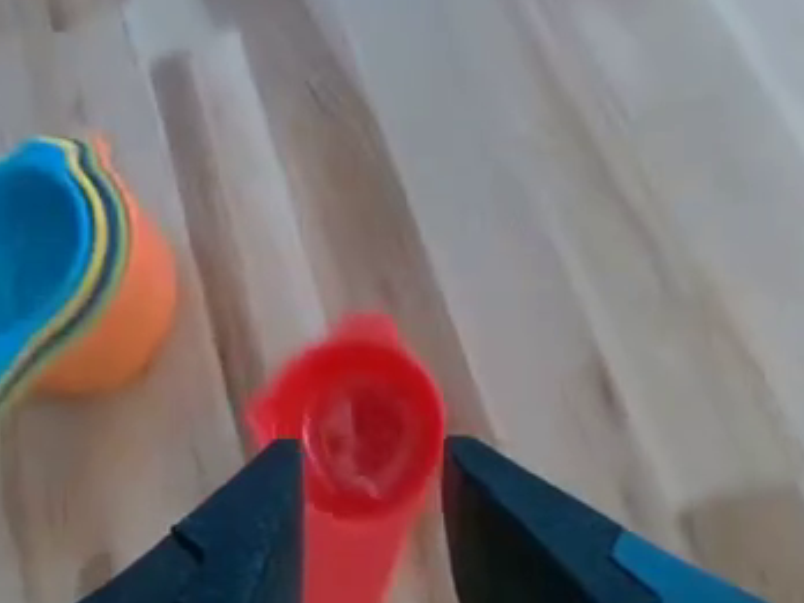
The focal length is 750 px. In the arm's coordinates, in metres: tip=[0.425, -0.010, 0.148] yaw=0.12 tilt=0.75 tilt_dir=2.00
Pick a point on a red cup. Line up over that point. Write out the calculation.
Red cup: pixel (354, 403)
Going straight down, the gripper lands at: (468, 551)
Gap right in the image ≈ -0.034 m
Gap up in the image ≈ 0.048 m
Image right, in the arm's axes = (cos(yaw), sin(yaw)) = (cos(0.12), sin(0.12)) = (0.993, 0.120)
Image up, in the arm's axes = (-sin(yaw), cos(yaw)) = (-0.120, 0.993)
Move = gap right * image right + gap up * image up = -0.034 * (0.993, 0.120) + 0.048 * (-0.120, 0.993) = (-0.040, 0.044) m
New position = tip + move = (0.425, -0.010) + (-0.040, 0.044) = (0.385, 0.034) m
Length of the move = sqrt((-0.040)^2 + 0.044^2) = 0.059 m
Already lined up (within 0.02 m)? 0.059 >= 0.02, so no
